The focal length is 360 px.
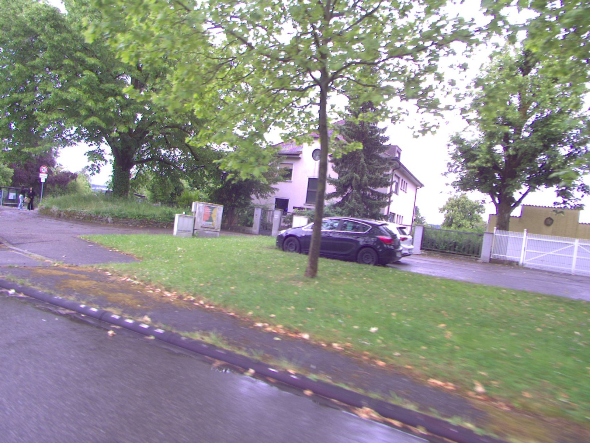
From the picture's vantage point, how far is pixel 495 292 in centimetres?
820

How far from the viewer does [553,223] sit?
839 inches

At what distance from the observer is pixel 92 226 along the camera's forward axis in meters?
16.6

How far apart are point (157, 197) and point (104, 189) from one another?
10777mm

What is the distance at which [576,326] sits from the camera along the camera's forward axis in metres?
5.81

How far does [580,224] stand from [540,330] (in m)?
20.0

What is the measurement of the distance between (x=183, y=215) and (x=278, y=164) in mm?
12370

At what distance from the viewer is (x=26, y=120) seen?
19.0 meters

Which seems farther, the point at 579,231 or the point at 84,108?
the point at 579,231

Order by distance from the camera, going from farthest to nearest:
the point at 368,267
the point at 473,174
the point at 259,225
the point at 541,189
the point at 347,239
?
the point at 259,225 → the point at 473,174 → the point at 541,189 → the point at 347,239 → the point at 368,267

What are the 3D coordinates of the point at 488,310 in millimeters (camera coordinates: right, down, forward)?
(3497, 1554, 6449)

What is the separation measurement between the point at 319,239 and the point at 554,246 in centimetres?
2007

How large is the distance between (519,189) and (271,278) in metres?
15.0

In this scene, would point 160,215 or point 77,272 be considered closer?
point 77,272

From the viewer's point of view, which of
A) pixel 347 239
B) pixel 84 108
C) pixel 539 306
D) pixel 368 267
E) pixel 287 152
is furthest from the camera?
pixel 287 152

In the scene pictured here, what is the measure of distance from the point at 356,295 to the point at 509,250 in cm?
1993

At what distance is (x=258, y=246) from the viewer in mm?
12353

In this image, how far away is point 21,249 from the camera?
997 cm

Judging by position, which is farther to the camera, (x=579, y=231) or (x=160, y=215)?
(x=579, y=231)

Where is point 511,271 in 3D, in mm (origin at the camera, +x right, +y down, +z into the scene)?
(9217, 2056, 15171)

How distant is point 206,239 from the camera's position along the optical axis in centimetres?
1371

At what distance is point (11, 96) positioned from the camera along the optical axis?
18442mm

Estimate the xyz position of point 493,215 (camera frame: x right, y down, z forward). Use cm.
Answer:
(1269, -37, 2285)
